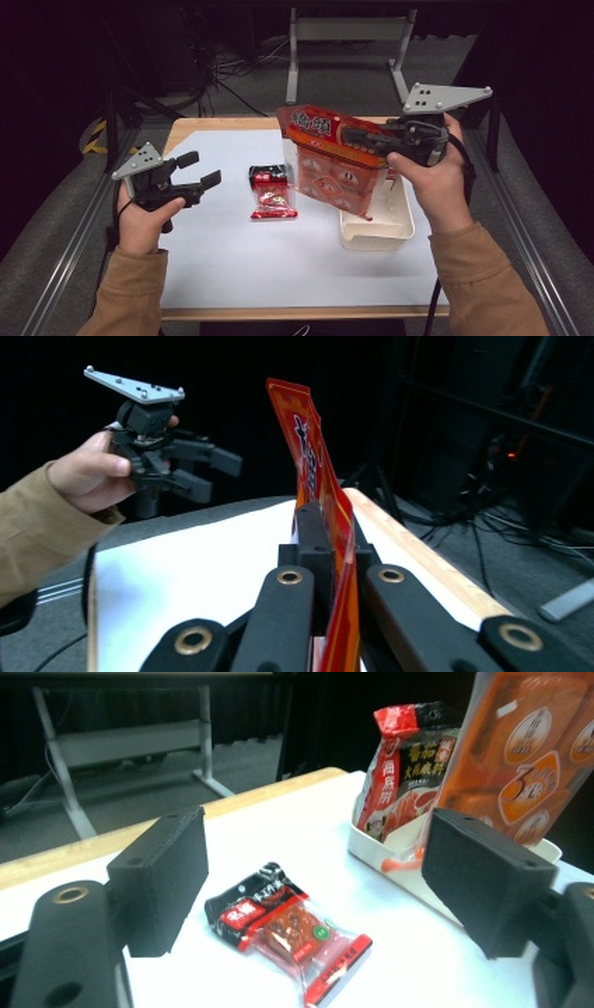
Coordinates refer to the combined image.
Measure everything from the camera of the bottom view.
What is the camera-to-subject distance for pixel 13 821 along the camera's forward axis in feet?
4.750

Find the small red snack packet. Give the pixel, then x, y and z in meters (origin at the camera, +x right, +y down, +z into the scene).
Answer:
[291,927], at (-0.005, 0.089, 0.310)

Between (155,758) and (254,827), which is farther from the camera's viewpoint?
(155,758)

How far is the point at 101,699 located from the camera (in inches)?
66.70

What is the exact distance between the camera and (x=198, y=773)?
79.32 inches

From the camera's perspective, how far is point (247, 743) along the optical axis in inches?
106.07

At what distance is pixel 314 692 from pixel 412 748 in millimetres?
1265

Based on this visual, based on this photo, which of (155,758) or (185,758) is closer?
(155,758)

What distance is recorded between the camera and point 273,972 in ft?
0.946

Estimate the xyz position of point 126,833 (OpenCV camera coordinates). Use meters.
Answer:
(-0.252, -0.010, 0.449)

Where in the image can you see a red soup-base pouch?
(407, 762)

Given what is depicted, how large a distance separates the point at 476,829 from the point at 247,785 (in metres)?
1.997

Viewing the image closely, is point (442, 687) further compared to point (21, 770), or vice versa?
point (21, 770)

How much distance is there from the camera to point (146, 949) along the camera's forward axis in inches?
3.06

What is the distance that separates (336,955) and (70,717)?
197.5cm

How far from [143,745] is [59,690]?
462mm

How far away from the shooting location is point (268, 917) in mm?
321

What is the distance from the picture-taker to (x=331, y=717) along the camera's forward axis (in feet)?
5.088

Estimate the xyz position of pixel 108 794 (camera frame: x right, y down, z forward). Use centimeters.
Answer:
(-109.5, -26.7, 175.7)
